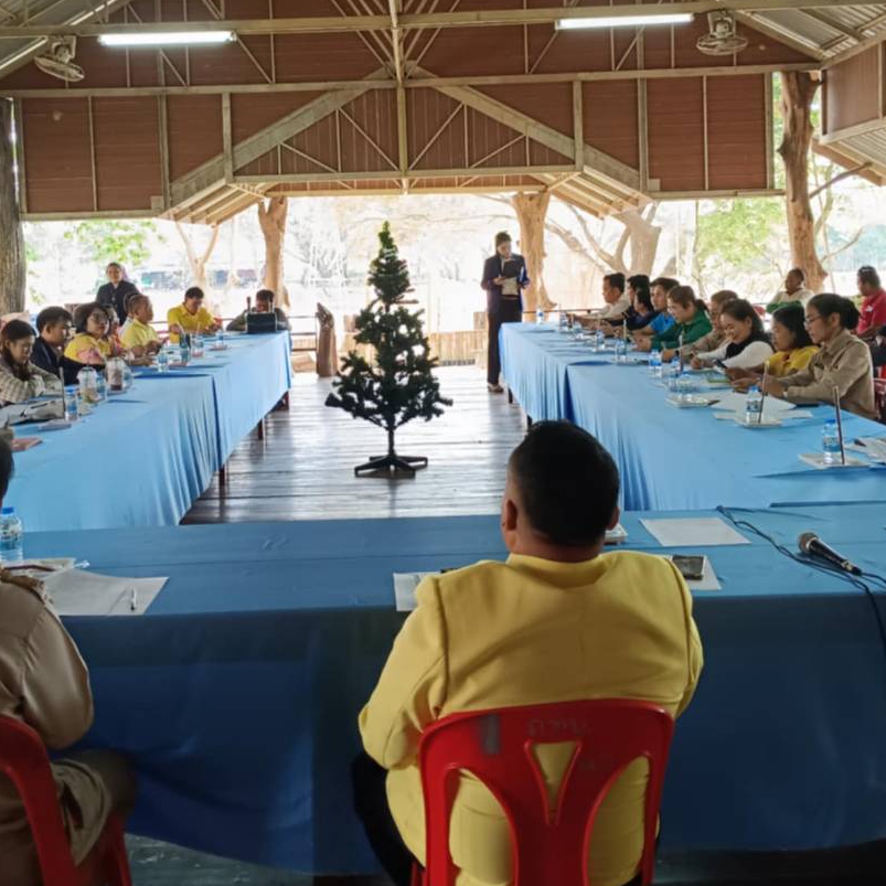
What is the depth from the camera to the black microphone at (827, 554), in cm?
247.9
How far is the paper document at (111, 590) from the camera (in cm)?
237.3
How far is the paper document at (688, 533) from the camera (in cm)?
276.6
